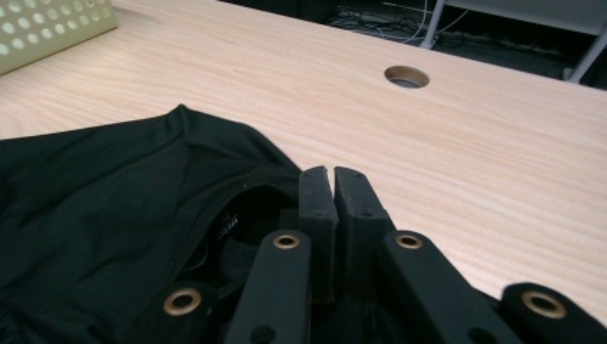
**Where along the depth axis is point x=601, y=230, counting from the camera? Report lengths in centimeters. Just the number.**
21.2

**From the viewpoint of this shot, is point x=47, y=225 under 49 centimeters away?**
yes

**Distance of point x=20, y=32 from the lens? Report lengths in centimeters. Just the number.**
31.2

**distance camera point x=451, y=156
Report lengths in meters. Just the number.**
0.256

